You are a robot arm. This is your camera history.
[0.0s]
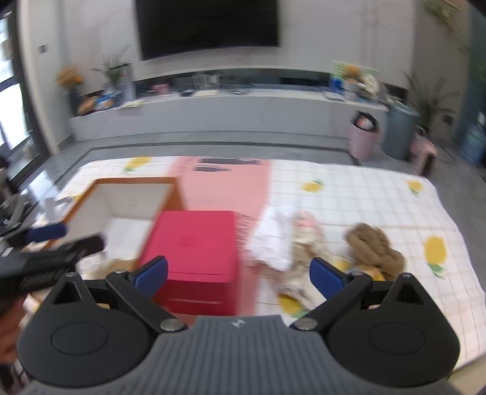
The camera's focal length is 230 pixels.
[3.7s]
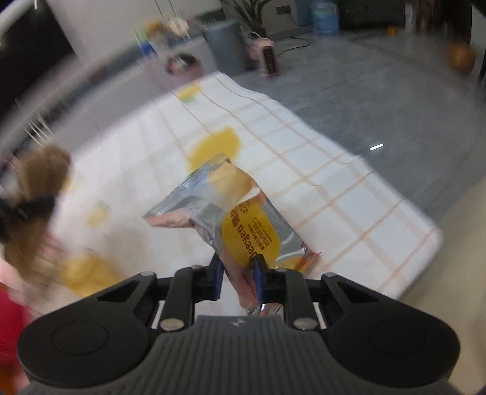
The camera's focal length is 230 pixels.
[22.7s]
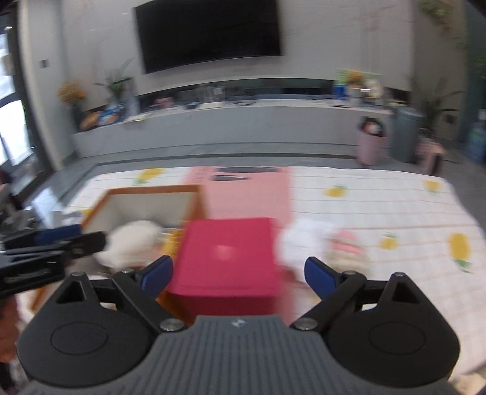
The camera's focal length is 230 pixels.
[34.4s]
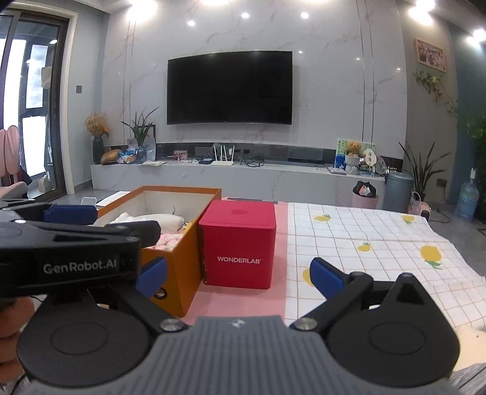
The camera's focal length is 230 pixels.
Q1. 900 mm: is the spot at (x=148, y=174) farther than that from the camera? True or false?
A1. True.

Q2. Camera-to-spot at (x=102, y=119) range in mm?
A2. About 2215 mm.

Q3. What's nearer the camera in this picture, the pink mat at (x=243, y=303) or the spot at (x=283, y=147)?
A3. The pink mat at (x=243, y=303).

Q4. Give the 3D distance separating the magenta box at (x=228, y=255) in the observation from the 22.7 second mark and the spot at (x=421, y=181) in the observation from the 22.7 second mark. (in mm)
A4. About 627 mm.

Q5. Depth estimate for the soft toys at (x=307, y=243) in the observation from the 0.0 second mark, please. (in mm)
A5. About 343 mm.

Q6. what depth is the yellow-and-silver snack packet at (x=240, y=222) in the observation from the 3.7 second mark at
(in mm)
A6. About 120 mm.

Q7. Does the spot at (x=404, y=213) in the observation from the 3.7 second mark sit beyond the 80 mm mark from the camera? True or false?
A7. True.

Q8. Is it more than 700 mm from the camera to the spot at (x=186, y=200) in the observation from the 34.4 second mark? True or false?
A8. False.

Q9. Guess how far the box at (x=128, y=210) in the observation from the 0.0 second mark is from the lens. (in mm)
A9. About 483 mm.

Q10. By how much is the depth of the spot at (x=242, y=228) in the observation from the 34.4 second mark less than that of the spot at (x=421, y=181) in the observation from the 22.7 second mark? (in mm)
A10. 179 mm.

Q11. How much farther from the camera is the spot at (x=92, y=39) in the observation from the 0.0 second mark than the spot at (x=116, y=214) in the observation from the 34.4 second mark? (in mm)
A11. 1045 mm.

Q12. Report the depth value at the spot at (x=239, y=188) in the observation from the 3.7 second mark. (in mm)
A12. About 129 mm.

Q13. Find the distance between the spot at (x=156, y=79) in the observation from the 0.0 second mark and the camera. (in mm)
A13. About 1827 mm.

